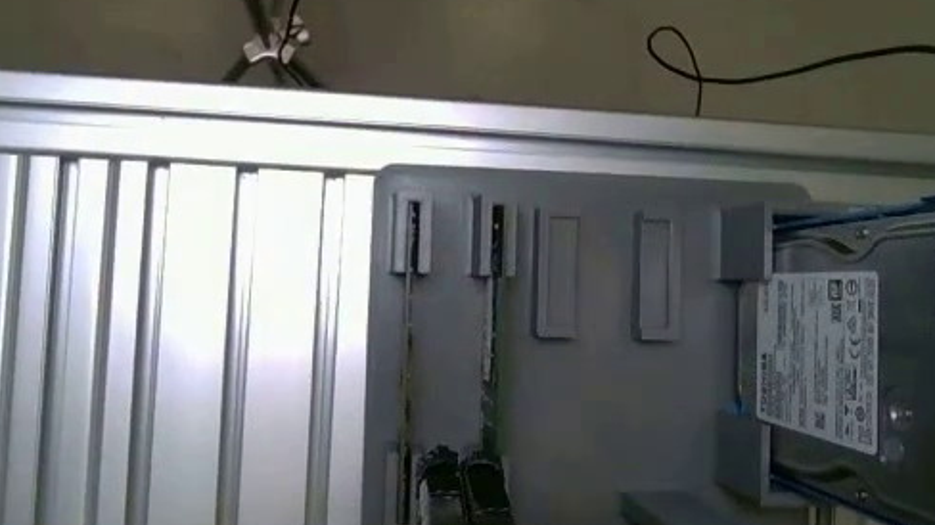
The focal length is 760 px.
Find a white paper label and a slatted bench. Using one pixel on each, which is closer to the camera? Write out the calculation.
White paper label: pixel (819, 363), depth: about 27.9 cm
Slatted bench: pixel (71, 363), depth: about 33.2 cm
Comparison: 27.9 < 33.2
Closer to the camera: white paper label
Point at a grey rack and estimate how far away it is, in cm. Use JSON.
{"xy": [598, 422], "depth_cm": 33.8}
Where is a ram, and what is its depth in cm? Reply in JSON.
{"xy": [489, 334], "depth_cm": 33.0}
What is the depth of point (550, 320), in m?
0.332
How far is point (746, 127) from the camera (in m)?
0.360
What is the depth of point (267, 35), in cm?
77.9
